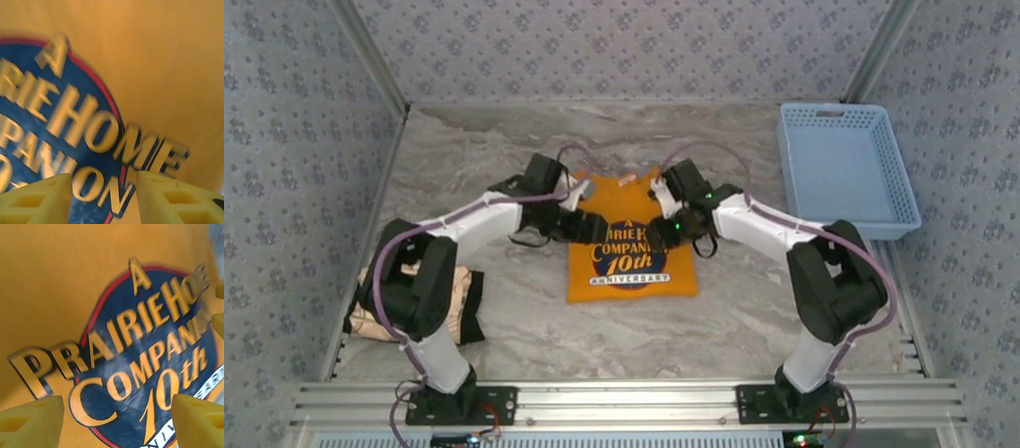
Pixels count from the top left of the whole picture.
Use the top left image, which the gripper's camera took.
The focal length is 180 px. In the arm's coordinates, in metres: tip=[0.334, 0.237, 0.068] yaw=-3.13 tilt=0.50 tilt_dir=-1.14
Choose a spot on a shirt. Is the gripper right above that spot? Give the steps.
Shirt: at (176, 61)
Where the gripper would land: (112, 167)
Offset right in the picture: about 0.041 m
Offset up in the picture: about 0.066 m
Picture right, in the arm's axes = (cos(yaw), sin(yaw)) = (cos(-3.13), sin(-3.13)) = (-1.000, -0.012)
Picture up, in the arm's axes = (-sin(yaw), cos(yaw)) = (0.012, -1.000)
Move = offset right * picture right + offset up * picture up = 0.041 * (-1.000, -0.012) + 0.066 * (0.012, -1.000) = (-0.040, -0.066) m
Target = tip + move = (0.334, 0.237) + (-0.040, -0.066) = (0.294, 0.171) m
Distance to move = sqrt((-0.040)^2 + (-0.066)^2) = 0.077 m
Lined up (within 0.02 m)? 0.077 >= 0.02, so no
